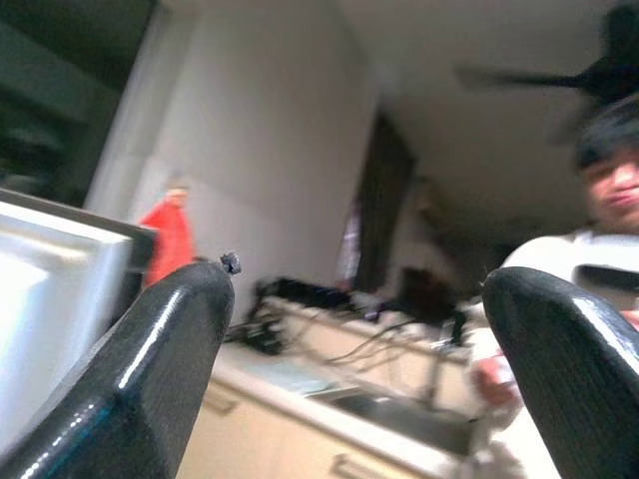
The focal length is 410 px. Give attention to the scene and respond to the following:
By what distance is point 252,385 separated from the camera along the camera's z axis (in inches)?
44.34

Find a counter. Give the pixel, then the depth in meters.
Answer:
[288, 400], 1.085 meters

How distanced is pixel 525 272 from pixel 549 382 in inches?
0.89

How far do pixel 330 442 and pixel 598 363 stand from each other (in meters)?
1.022

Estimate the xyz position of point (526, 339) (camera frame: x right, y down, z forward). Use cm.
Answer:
(4.3, 2.1, 8.7)

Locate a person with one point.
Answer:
[544,255]

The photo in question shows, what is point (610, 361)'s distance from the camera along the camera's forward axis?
0.209 ft

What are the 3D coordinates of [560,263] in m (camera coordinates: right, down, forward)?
(0.521, 0.050, 0.898)

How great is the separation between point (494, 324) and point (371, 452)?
0.962 m

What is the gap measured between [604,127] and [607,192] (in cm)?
14.3

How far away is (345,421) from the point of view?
40.79 inches

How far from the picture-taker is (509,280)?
91 millimetres

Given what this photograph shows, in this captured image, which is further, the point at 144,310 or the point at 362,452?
the point at 362,452

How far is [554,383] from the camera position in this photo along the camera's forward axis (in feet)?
0.258

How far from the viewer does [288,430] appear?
3.330 feet

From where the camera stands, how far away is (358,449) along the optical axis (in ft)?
3.115

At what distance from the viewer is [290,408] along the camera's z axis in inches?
41.48

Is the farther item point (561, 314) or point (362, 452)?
point (362, 452)
